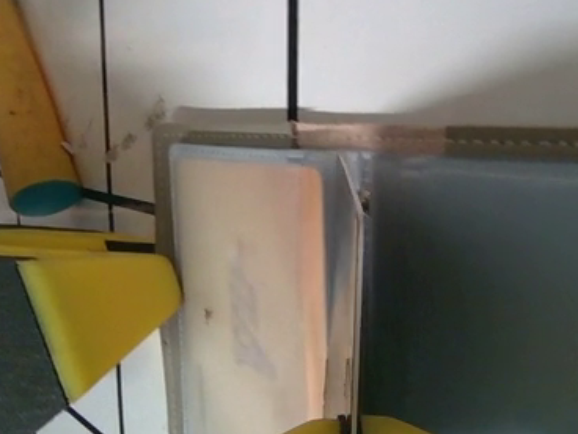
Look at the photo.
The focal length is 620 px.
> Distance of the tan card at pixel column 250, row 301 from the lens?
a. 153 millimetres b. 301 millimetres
a
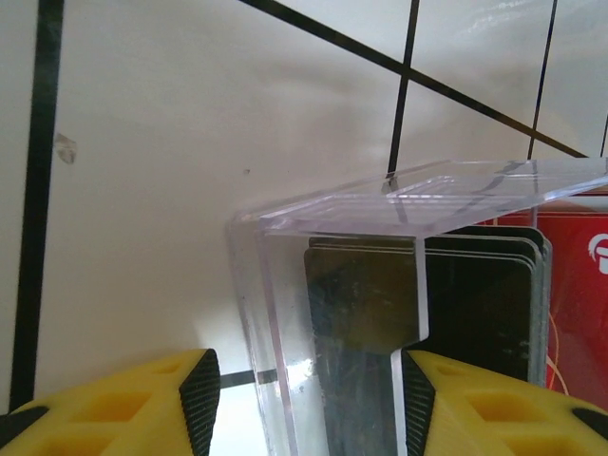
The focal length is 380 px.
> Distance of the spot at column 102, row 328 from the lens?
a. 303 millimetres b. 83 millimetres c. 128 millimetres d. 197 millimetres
b
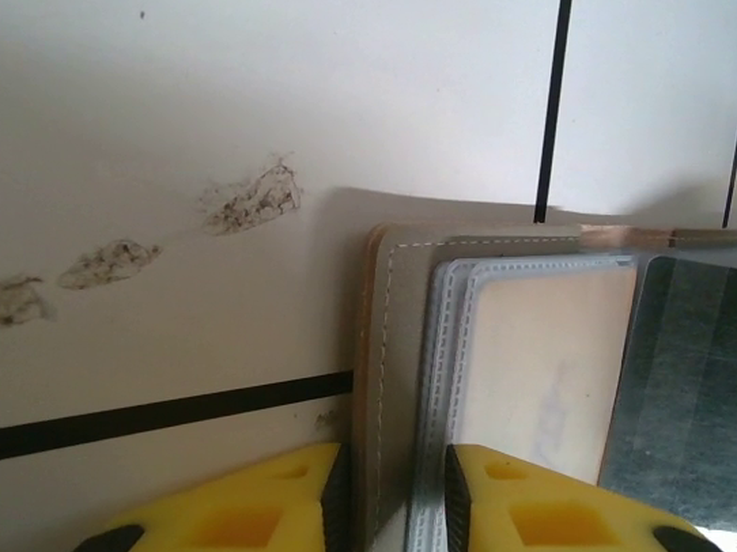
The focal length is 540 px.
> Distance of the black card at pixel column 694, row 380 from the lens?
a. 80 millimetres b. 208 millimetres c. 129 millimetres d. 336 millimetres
c
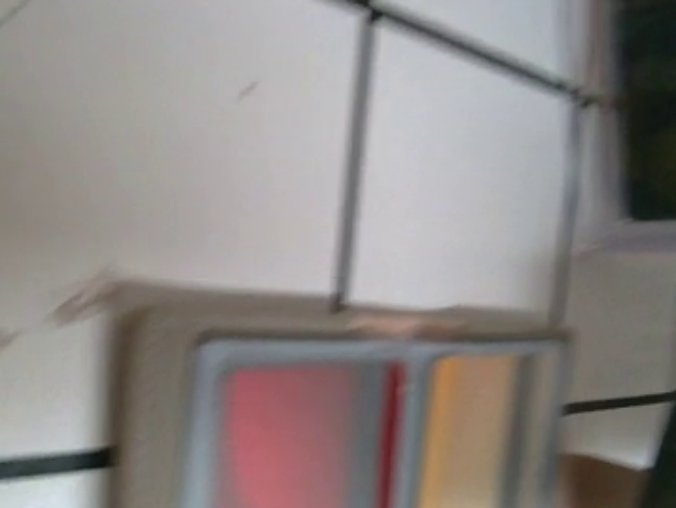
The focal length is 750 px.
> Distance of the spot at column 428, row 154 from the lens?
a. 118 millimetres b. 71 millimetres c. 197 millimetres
c
